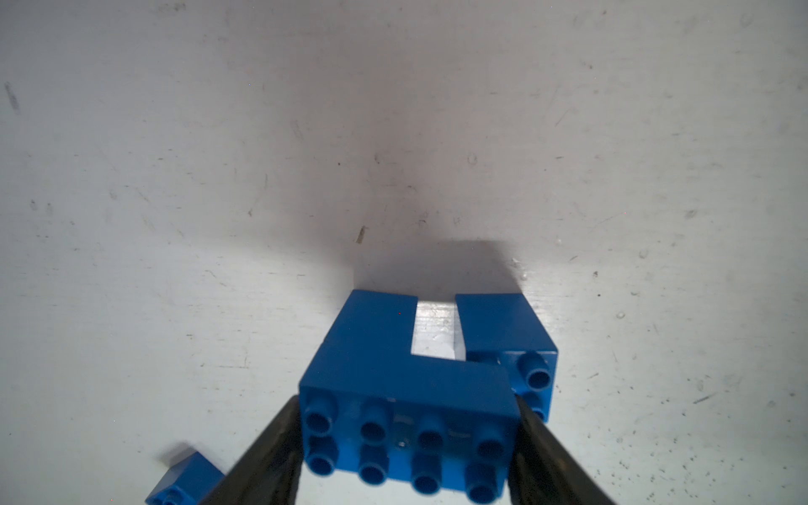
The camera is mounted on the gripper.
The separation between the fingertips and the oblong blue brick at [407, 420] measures 18 mm.
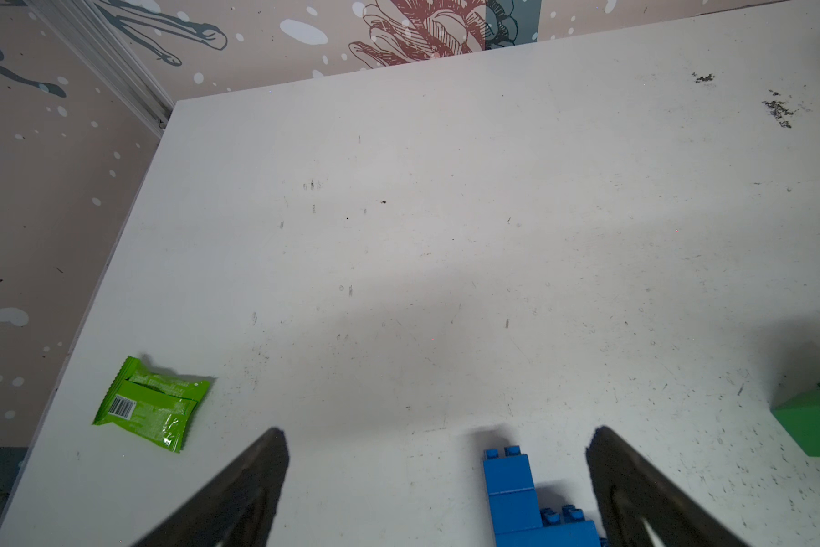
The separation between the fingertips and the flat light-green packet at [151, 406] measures 300 mm.
